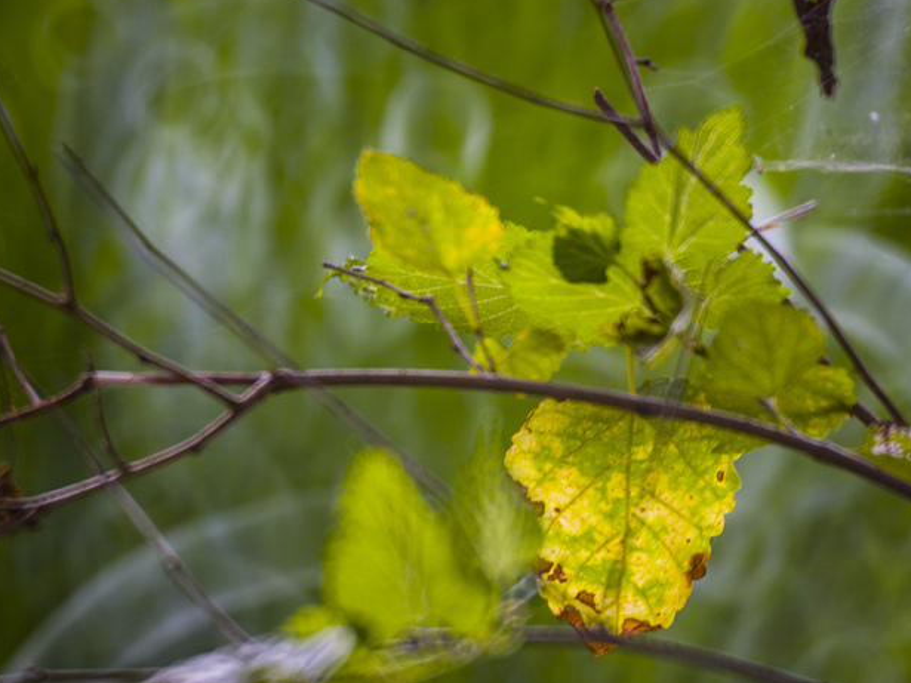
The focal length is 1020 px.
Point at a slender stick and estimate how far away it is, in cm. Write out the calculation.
Pixel: (794, 277)
Edge pixels: (664, 135), (907, 422)
Apparent size = sqrt((907 - 664)^2 + (422 - 135)^2) = 376 px
True size ≈ 7.0 cm
Distance = focal length * true size / apparent size = 1020 * 7.0 / 376 = 19.0 cm
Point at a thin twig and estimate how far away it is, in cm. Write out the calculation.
Pixel: (234, 320)
Edge pixels: (59, 154), (445, 495)
Apparent size = sqrt((445 - 59)^2 + (495 - 154)^2) = 515 px
True size ≈ 13.8 cm
Distance = focal length * true size / apparent size = 1020 * 13.8 / 515 = 27.3 cm
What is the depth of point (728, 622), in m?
0.269
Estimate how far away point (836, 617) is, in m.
0.262
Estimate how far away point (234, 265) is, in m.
0.276
